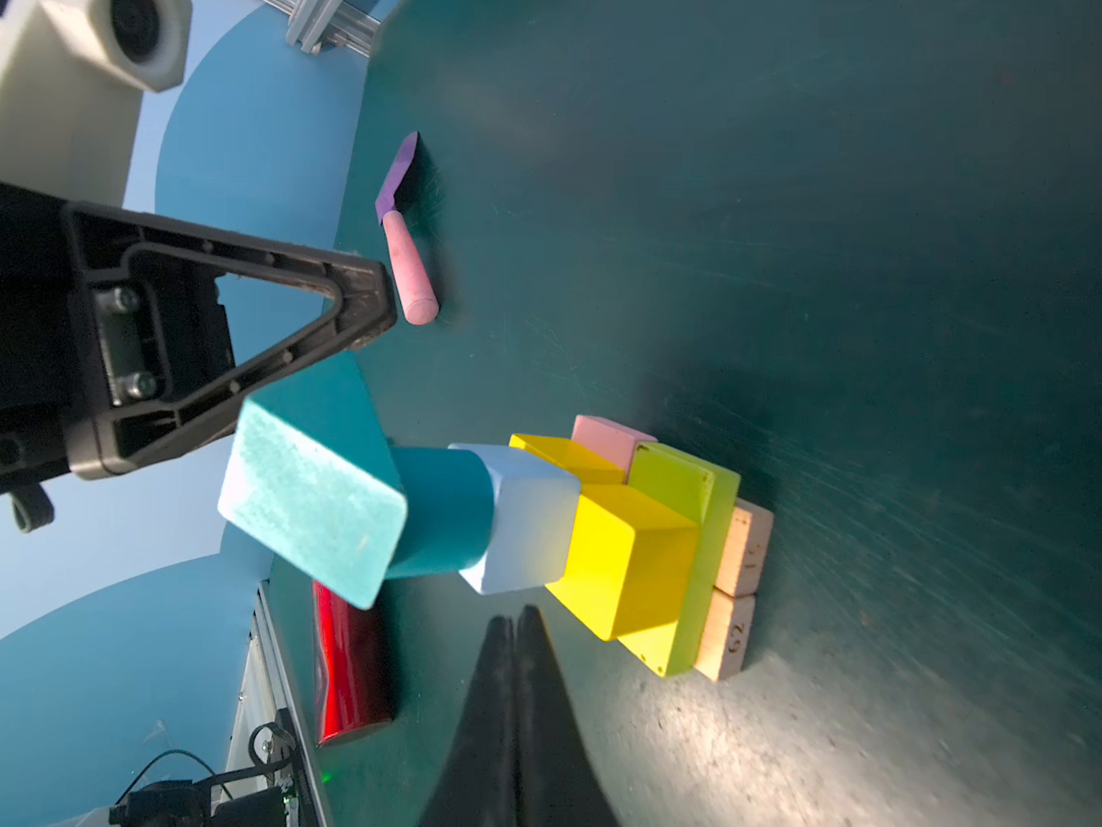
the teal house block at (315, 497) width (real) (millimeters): 35
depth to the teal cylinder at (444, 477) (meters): 0.118
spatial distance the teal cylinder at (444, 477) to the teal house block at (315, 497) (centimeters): 3.3
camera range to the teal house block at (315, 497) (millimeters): 94
